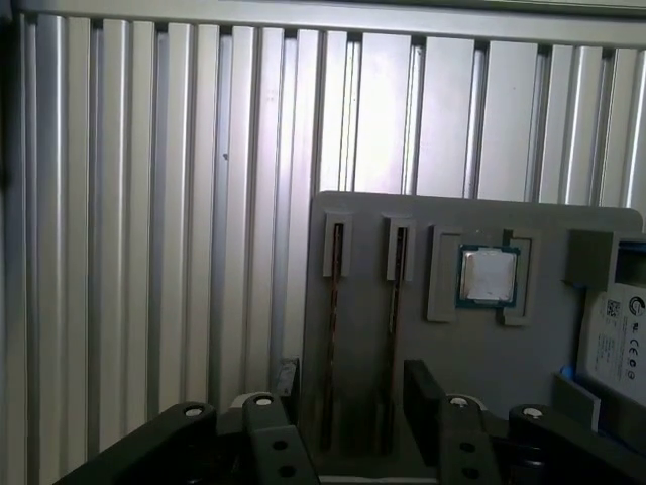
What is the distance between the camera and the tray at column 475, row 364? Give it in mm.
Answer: The estimated depth of the tray at column 475, row 364 from the camera is 252 mm.
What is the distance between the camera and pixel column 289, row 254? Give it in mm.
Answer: The estimated depth of pixel column 289, row 254 from the camera is 253 mm.
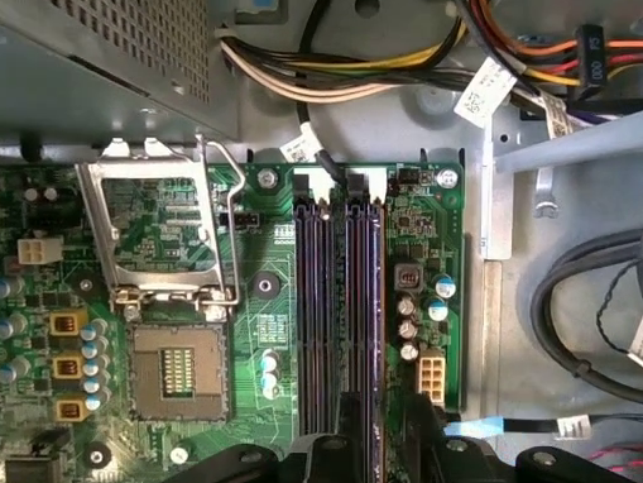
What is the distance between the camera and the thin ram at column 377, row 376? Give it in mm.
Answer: The estimated depth of the thin ram at column 377, row 376 from the camera is 196 mm.
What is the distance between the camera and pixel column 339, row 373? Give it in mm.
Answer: The estimated depth of pixel column 339, row 373 from the camera is 202 mm.
